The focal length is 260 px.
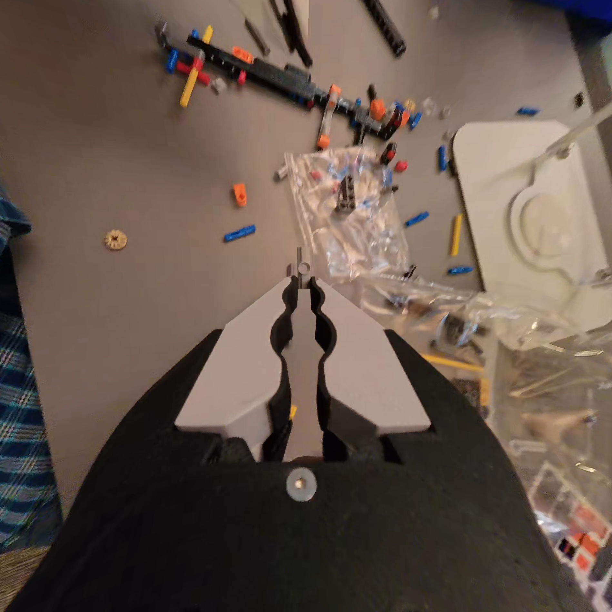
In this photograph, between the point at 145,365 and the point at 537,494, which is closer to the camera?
the point at 145,365

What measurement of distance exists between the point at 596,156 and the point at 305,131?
0.349m

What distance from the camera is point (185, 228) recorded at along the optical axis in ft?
0.623

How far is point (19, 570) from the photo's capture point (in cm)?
67.7

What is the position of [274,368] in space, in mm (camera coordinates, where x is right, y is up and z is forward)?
(-10, -19, 79)

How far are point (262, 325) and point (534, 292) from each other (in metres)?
0.297

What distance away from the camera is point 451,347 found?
236 mm

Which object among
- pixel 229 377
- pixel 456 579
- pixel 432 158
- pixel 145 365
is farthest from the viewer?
pixel 432 158

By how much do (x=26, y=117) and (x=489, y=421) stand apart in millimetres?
426

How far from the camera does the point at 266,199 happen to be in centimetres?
20.6

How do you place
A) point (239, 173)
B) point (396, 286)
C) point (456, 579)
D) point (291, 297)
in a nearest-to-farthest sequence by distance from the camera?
point (456, 579)
point (291, 297)
point (239, 173)
point (396, 286)

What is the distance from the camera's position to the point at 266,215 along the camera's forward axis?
0.674 feet

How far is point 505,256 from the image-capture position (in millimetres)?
256

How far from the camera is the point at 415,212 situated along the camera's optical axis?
239mm

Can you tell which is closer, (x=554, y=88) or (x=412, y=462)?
(x=412, y=462)

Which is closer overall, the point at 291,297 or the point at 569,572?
the point at 291,297

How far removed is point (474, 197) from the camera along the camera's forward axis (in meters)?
0.252

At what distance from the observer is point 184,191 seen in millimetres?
192

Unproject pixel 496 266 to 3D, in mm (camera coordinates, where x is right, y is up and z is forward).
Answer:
(183, 38, 252)

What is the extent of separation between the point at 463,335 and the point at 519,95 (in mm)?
273

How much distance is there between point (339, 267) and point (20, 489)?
27.7 cm

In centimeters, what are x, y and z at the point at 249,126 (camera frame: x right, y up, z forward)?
(-4.6, 14.5, 20.7)

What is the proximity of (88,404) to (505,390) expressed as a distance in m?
0.335
